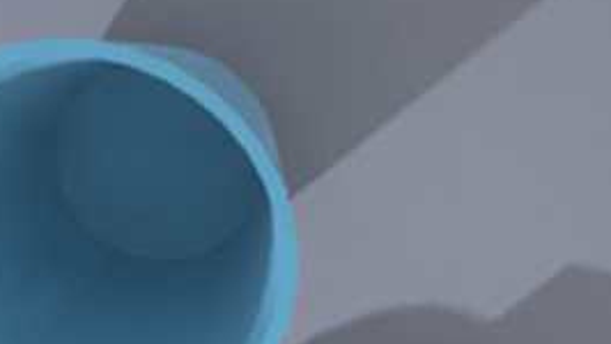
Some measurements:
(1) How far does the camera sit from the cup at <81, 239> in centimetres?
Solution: 28.1 centimetres
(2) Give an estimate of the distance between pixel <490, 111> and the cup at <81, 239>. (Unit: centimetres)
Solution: 10.5 centimetres
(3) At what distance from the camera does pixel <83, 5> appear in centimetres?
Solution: 27.6 centimetres
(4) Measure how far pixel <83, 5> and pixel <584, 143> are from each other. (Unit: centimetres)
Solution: 12.7 centimetres
